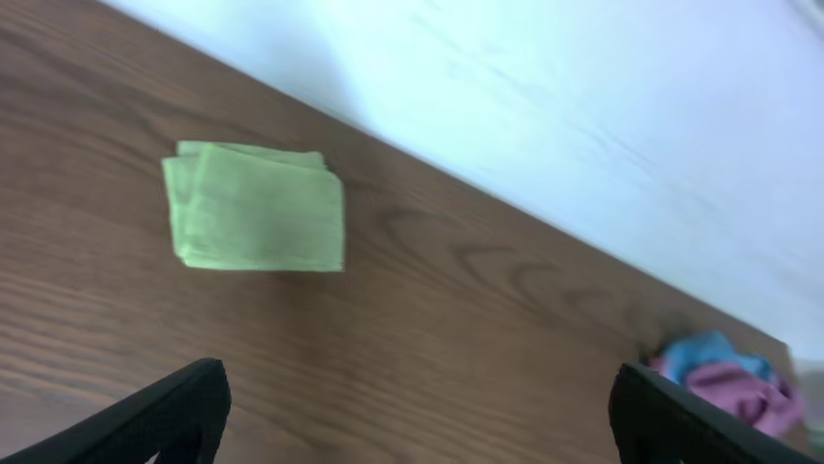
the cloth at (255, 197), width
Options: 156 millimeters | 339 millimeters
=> 156 millimeters
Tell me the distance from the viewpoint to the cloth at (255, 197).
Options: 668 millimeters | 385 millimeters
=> 385 millimeters
